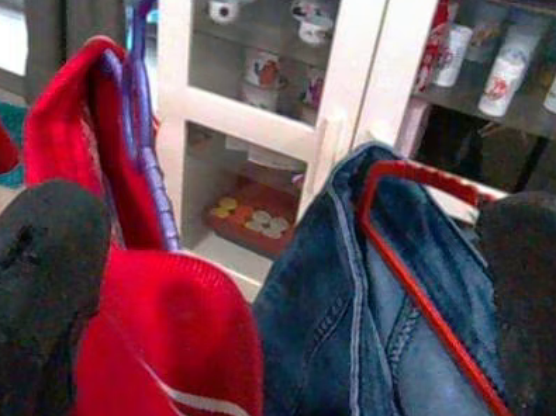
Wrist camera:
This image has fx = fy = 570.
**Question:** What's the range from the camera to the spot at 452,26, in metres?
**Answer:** 0.808 metres.

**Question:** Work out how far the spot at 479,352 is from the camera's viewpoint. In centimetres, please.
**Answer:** 26.1 centimetres.

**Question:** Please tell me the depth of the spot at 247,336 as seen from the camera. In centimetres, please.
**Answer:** 16.2 centimetres.

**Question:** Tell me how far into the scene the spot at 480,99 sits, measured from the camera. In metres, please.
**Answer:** 0.832 metres.

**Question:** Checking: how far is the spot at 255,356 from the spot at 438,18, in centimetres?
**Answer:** 71.6 centimetres.

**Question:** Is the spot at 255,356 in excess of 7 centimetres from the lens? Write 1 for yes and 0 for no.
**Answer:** 1

